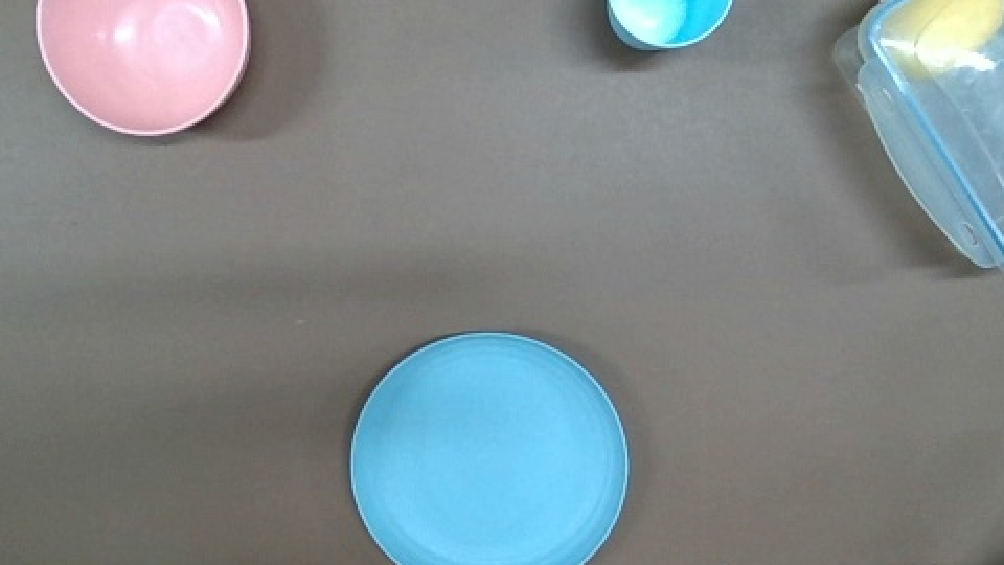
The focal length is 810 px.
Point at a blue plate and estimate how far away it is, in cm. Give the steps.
Pixel: (488, 465)
Edges: (350, 466), (628, 466)
Apparent size = 628 - 350 = 278 px
Actual size ≈ 20.4 cm
Depth = focal length × actual size / apparent size = 810 × 20.4 / 278 = 59.4 cm
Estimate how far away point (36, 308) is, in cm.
59.6
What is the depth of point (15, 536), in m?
0.62
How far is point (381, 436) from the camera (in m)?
0.60
